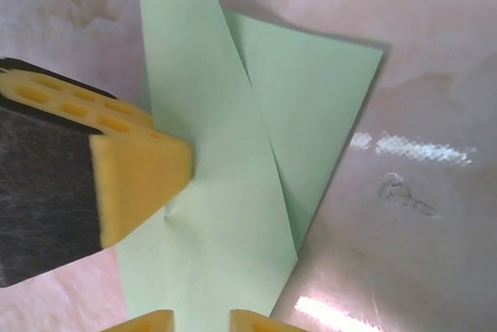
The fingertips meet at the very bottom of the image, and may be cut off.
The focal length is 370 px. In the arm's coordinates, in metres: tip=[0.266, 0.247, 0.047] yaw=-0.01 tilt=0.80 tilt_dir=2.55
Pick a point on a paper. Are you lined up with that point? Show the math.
Paper: at (214, 257)
Going straight down, the gripper lands at: (276, 290)
Error right in the picture ≈ -0.026 m
Error up in the picture ≈ 0.008 m
Picture right, in the arm's axes = (cos(yaw), sin(yaw)) = (cos(-0.01), sin(-0.01)) = (1.000, -0.010)
Picture up, in the arm's axes = (-sin(yaw), cos(yaw)) = (0.010, 1.000)
Move = error right × picture right + error up × picture up = -0.026 × (1.000, -0.010) + 0.008 × (0.010, 1.000) = (-0.026, 0.008) m
Target = tip + move = (0.266, 0.247) + (-0.026, 0.008) = (0.240, 0.255) m
Length of the move = √((-0.026)² + 0.008²) = 0.027 m
Lined up (within 0.02 m)? 0.027 ≥ 0.02, so no
